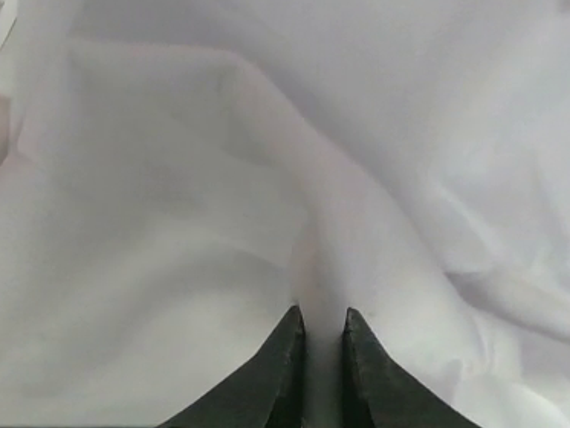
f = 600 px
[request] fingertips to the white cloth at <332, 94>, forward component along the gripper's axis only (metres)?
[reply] I'd say 0.074 m.
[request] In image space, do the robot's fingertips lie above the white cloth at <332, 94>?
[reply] No.
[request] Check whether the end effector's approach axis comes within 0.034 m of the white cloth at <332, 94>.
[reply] yes
